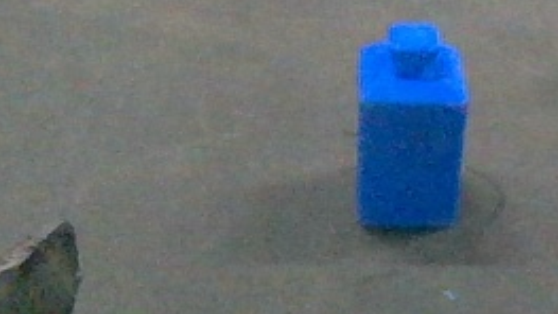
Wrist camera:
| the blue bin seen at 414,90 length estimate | 95 mm |
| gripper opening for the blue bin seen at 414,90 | 46 mm |
